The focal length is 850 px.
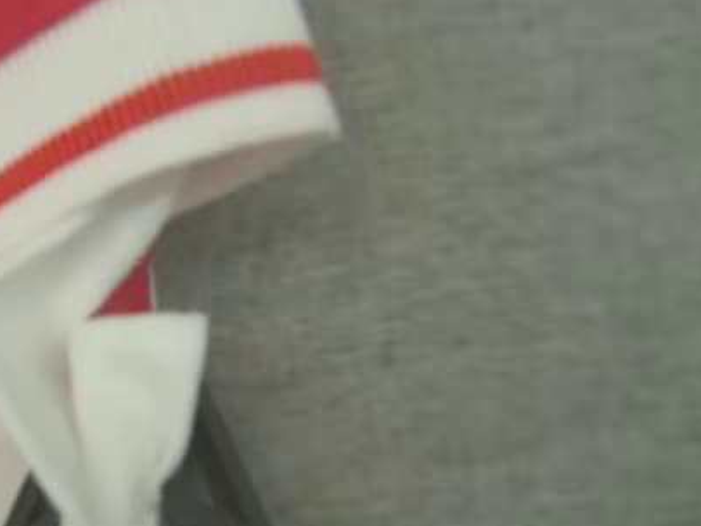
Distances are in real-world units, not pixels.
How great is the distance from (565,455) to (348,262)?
31 mm

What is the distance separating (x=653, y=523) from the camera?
0.10 meters

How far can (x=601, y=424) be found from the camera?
10.1 cm

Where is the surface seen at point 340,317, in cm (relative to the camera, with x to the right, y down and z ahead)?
(-0.1, 0.6, 10.2)

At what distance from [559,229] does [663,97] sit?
2.0cm

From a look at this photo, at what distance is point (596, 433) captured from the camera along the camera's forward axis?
0.10 metres

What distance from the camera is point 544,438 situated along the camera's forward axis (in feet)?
0.33

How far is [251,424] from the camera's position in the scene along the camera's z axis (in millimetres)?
98

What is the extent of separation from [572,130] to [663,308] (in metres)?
0.02

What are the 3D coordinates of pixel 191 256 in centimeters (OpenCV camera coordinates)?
(-1.9, -0.1, 10.3)

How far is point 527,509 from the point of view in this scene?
9.8 centimetres

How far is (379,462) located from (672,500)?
0.03 m

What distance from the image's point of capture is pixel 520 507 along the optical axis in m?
0.10

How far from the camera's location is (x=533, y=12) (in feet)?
0.38

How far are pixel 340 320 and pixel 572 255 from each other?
0.03m

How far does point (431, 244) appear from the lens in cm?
10.6

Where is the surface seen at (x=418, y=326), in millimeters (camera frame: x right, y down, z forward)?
(7, 7, 103)
